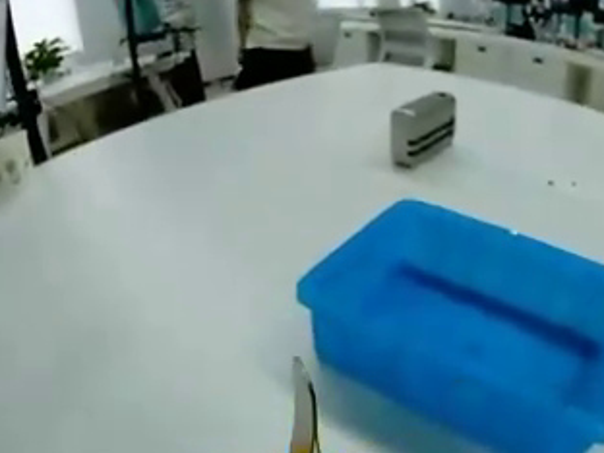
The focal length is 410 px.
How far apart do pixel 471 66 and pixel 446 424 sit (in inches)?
104.92

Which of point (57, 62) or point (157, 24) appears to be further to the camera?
point (57, 62)

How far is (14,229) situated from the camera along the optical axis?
40.4cm

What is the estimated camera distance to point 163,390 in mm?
209

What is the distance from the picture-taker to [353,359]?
7.73 inches

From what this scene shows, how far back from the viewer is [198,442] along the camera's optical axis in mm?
180

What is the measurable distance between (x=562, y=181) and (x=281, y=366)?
39.2cm

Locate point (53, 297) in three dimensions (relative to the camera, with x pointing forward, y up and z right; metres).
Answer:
(0.288, -0.054, -0.204)

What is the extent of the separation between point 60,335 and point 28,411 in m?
0.068

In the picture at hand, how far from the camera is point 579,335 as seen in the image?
207 mm

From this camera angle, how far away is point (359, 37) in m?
2.850

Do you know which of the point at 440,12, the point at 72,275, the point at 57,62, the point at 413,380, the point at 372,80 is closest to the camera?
the point at 413,380

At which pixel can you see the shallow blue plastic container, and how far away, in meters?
(446,392), 0.163 meters

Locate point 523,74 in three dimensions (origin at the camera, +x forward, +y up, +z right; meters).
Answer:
(2.119, 0.953, 1.334)

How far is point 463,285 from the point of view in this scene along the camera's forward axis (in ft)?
0.836

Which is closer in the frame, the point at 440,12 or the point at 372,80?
the point at 372,80

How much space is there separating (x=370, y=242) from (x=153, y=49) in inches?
89.86

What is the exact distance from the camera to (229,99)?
80.5 cm

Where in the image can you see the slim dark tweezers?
(299,426)
